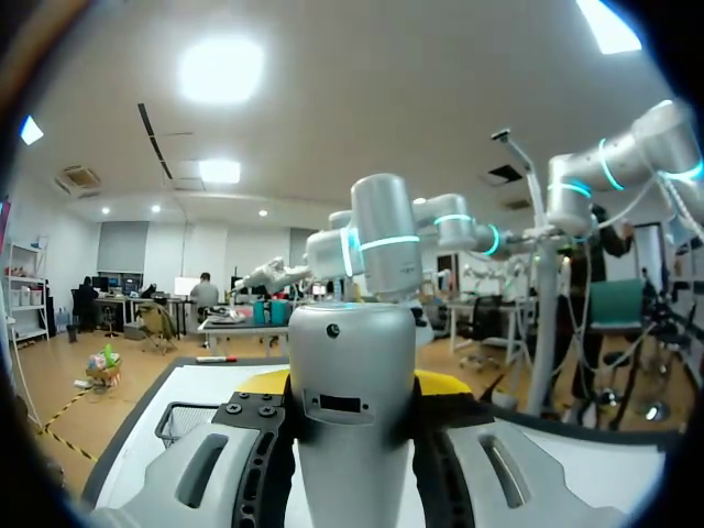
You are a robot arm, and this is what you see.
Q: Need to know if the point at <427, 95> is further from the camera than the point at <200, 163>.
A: No
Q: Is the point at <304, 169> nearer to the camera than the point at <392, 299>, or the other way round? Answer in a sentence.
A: Looking at the point at <392, 299> and the point at <304, 169>, what sits nearer the lens is the point at <392, 299>.
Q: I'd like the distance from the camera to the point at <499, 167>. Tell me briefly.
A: The point at <499, 167> is at a depth of 2.58 m.
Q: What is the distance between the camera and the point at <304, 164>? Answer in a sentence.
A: From where the picture was taken, the point at <304, 164> is about 2.85 m away.
